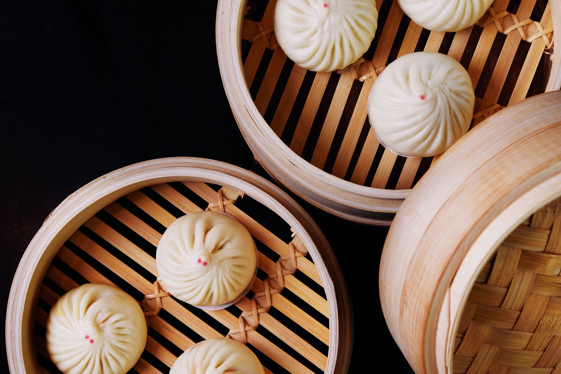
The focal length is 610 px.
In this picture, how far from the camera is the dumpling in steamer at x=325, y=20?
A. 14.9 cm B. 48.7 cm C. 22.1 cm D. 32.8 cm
D
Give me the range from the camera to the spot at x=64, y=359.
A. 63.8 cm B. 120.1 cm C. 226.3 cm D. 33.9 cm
D
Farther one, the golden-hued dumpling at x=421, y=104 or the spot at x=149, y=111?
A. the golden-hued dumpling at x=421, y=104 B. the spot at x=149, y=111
B
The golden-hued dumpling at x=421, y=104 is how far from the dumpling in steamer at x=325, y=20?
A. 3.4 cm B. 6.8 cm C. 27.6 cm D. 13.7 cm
B
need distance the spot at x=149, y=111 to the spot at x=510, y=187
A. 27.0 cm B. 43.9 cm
A
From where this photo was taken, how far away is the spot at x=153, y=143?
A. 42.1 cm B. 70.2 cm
A
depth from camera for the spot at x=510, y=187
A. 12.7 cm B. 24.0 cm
B
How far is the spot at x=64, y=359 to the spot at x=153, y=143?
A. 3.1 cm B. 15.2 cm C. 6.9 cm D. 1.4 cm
B
